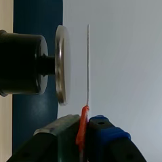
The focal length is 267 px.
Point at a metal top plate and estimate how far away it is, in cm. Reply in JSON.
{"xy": [60, 66], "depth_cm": 13.8}
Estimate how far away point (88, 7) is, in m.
1.033
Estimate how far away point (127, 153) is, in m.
0.094
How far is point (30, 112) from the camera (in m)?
0.584
